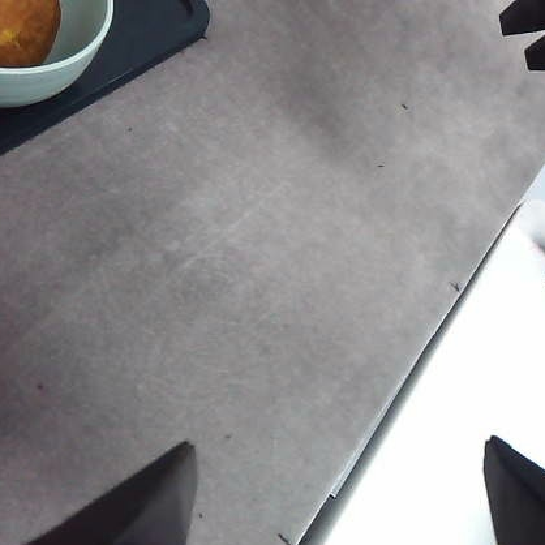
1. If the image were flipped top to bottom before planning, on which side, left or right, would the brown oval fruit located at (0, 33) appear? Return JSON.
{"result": "left"}
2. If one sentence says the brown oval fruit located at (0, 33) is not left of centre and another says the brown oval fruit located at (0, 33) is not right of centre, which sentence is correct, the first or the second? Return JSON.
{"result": "the second"}
